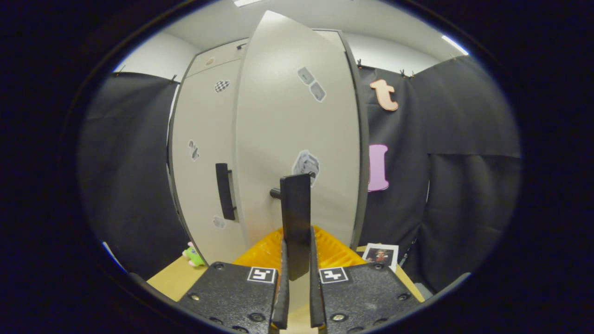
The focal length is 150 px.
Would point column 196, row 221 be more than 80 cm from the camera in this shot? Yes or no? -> no
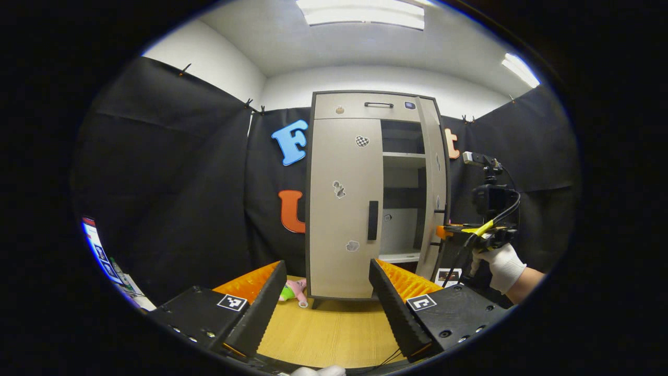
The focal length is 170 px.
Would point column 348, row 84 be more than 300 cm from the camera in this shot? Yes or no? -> no
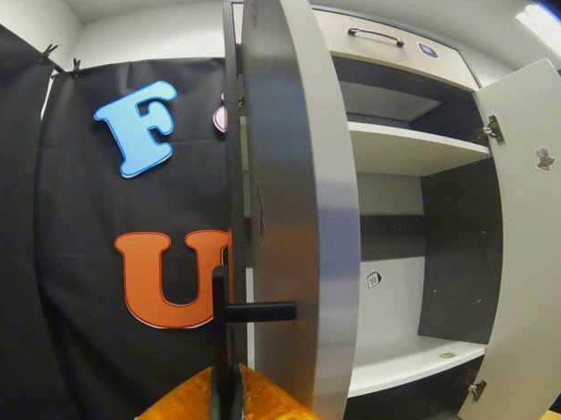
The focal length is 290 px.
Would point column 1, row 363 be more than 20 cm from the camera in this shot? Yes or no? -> yes
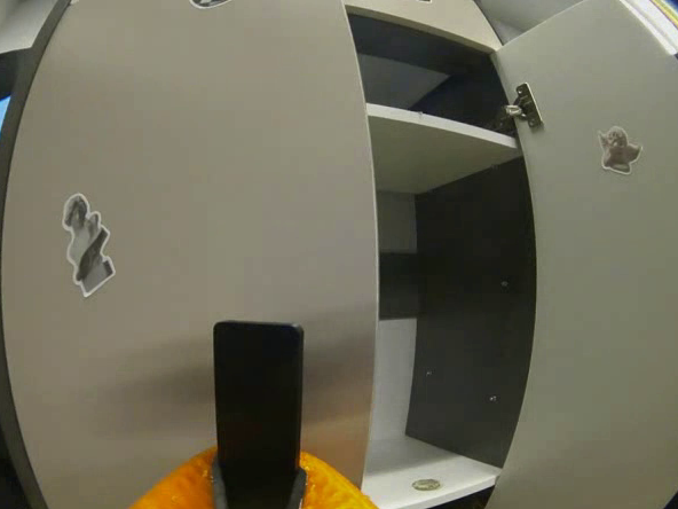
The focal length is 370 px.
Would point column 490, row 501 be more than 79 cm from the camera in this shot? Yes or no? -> no
